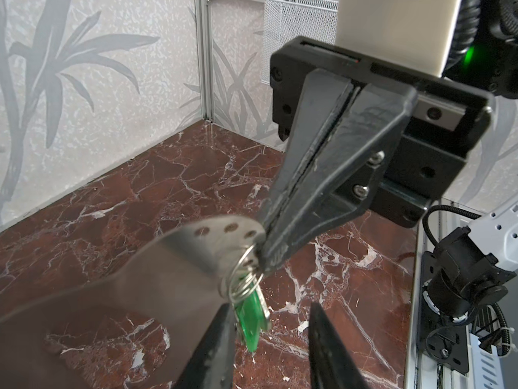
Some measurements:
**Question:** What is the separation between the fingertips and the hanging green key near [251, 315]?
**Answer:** 0.008 m.

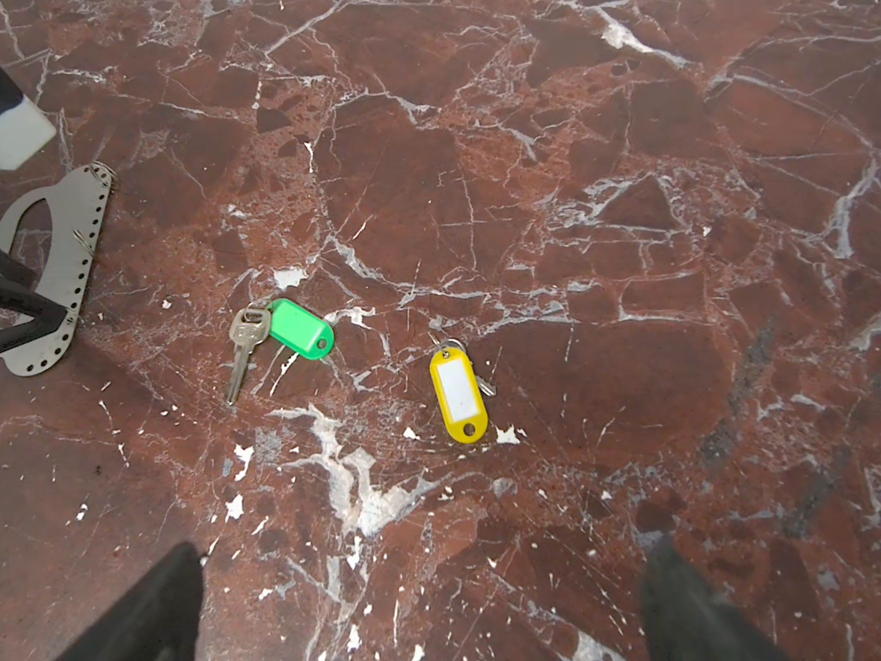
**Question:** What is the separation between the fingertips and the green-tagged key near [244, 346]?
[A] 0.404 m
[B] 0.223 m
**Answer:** B

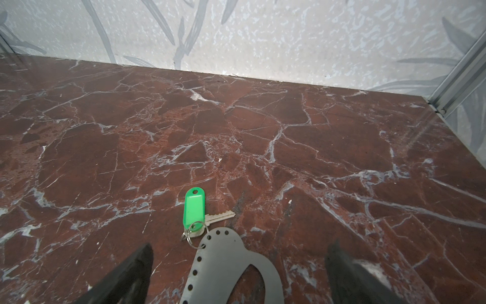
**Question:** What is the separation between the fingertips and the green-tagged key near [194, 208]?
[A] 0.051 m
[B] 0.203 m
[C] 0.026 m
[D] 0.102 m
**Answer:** D

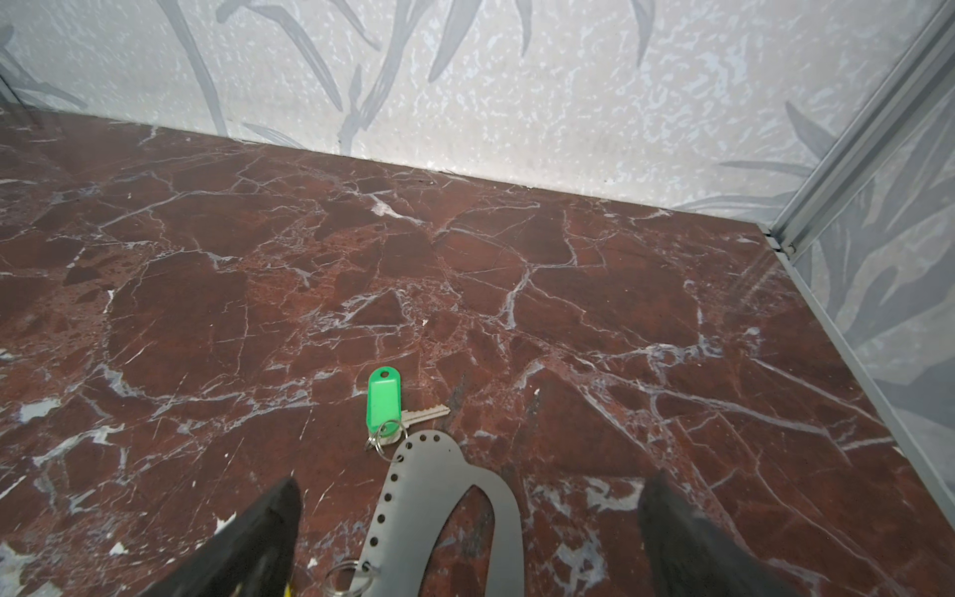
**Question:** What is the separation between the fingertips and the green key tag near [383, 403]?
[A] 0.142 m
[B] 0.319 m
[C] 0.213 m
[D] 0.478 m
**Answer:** A

